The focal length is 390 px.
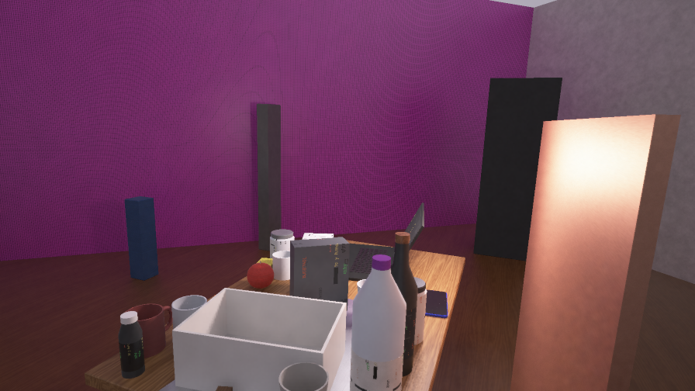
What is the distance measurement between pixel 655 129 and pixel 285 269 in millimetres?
1077

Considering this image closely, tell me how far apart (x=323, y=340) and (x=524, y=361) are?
700mm

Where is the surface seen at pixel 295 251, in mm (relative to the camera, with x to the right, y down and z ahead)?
(-134, 146, 1011)

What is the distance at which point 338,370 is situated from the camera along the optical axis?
834mm

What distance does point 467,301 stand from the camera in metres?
2.657

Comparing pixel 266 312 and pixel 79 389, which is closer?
pixel 266 312

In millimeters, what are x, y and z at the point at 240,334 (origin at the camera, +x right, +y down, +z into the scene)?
(-261, 339, 948)

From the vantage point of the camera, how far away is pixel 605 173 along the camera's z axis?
531 millimetres

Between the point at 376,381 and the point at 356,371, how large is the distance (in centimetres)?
3.6

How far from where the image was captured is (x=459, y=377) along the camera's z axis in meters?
1.862

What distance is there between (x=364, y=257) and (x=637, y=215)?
3.727 ft

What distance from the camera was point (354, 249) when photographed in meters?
1.577

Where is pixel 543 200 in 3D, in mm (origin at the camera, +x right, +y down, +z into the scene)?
(584, 15, 1163)

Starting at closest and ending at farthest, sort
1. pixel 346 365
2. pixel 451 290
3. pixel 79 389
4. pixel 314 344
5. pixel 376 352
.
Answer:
pixel 376 352
pixel 346 365
pixel 314 344
pixel 451 290
pixel 79 389

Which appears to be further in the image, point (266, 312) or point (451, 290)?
point (451, 290)

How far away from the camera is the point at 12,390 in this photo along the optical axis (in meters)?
1.685

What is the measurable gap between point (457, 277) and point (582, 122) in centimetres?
76.3

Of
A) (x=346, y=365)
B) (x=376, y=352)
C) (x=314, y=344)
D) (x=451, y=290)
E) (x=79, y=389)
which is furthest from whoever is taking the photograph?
(x=79, y=389)

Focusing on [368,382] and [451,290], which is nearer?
[368,382]

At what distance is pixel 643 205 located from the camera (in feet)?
1.293

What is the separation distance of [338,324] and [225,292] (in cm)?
30.2

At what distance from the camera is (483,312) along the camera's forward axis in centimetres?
251.1

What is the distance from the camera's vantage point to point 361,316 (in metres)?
0.611
